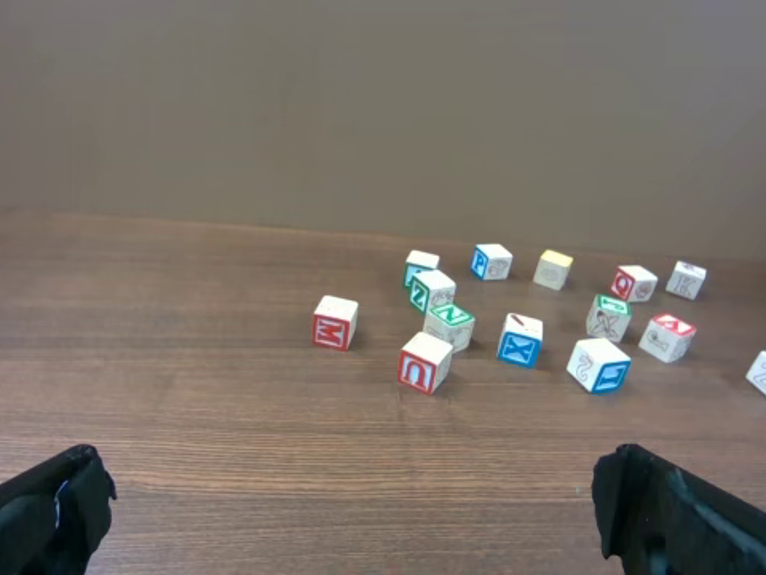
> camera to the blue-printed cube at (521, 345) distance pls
Approximately 42.1 centimeters
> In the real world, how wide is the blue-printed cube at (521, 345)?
Approximately 3.2 centimeters
